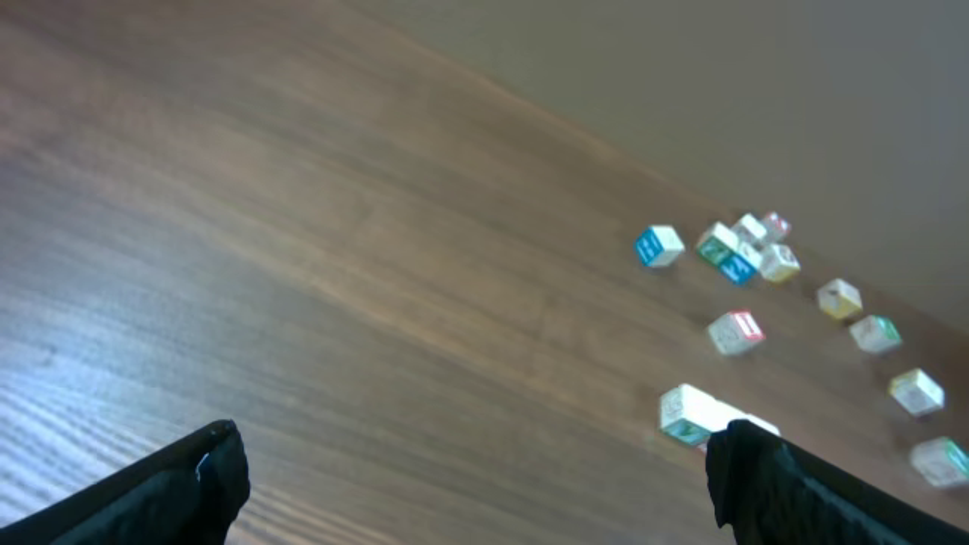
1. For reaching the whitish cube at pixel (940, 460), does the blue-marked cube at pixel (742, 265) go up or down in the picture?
Down
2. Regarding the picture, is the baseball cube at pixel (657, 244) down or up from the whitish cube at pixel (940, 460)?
Up
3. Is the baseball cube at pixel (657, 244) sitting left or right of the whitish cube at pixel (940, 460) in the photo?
Left
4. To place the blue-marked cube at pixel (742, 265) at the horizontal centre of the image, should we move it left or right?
Left
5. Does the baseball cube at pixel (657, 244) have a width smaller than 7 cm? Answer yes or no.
Yes
